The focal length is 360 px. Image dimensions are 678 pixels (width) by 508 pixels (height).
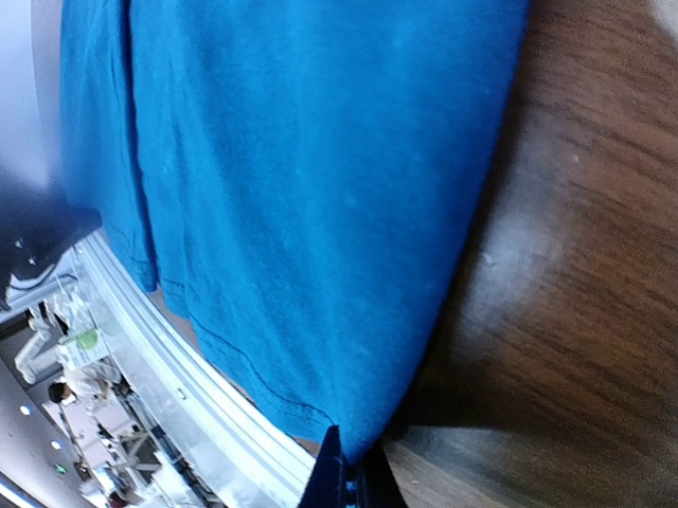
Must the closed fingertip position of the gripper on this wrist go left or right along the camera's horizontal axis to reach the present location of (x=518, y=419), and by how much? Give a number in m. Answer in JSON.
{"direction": "right", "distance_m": 0.035}

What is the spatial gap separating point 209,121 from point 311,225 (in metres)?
0.041

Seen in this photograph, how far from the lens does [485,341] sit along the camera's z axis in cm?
6.3

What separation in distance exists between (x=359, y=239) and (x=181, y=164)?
75mm

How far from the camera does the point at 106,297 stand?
13.63 inches

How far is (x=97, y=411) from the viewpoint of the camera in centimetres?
274.8

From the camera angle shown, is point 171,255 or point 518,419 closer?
point 518,419

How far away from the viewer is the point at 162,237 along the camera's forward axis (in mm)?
140

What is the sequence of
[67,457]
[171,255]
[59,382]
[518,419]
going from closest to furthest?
[518,419] < [171,255] < [59,382] < [67,457]

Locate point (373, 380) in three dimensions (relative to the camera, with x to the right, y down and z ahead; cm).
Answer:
(0.6, 2.8, 7.4)

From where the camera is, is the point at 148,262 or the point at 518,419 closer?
the point at 518,419

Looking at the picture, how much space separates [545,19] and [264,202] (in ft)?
0.226

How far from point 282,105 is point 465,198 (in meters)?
0.041

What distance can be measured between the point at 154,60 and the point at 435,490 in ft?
0.555

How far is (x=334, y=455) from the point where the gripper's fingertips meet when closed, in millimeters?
20

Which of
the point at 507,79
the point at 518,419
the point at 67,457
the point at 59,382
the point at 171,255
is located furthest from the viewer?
the point at 67,457

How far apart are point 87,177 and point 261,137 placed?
19.3 centimetres

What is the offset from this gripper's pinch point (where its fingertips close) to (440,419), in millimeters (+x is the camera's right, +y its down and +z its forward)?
(22, -14, -13)

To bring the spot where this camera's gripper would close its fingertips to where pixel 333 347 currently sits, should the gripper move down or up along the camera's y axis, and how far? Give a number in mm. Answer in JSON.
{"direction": "up", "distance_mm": 33}

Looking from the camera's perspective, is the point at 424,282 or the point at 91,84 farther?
the point at 91,84

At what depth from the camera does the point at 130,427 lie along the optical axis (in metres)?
2.912

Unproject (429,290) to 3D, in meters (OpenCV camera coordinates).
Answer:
(0.015, 0.007, 0.063)

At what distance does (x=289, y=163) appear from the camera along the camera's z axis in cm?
7.3

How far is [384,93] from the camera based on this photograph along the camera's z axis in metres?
0.051

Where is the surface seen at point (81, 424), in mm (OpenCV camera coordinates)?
(-2848, 1873, 2847)

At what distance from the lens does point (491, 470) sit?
0.243 feet

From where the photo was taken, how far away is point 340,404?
3.22 inches
